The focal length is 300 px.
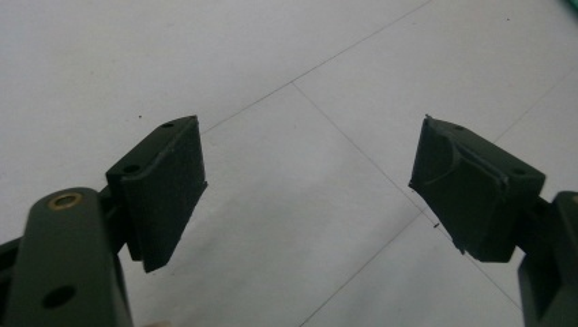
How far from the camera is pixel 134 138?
138mm

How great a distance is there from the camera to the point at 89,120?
14.2 centimetres

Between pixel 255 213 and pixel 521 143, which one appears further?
pixel 521 143

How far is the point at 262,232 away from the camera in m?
0.122

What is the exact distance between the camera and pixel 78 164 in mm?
131

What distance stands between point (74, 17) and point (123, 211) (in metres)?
0.167

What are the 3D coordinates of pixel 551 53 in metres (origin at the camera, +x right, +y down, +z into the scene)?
(0.161, -0.067, 0.179)

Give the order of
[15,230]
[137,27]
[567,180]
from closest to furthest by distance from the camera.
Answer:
[15,230] → [567,180] → [137,27]

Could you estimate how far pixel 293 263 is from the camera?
0.117m

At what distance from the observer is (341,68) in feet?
0.544

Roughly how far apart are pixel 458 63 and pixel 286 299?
0.161 metres

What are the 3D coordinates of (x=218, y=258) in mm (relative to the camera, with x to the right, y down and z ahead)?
(-27, 38, 116)

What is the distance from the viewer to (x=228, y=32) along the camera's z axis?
0.175 m

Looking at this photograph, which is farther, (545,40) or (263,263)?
(545,40)

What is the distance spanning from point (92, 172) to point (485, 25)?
9.50 inches

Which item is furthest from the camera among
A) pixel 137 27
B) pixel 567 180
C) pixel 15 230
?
pixel 137 27

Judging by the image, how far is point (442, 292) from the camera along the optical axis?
0.114 meters

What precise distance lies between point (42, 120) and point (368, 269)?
0.537 feet

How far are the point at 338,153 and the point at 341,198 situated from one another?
0.90 inches

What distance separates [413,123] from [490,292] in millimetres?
81

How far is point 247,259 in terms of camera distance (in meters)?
0.116

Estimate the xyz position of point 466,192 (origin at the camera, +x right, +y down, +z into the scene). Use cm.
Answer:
(4.9, 0.8, 8.1)

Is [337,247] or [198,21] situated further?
[198,21]
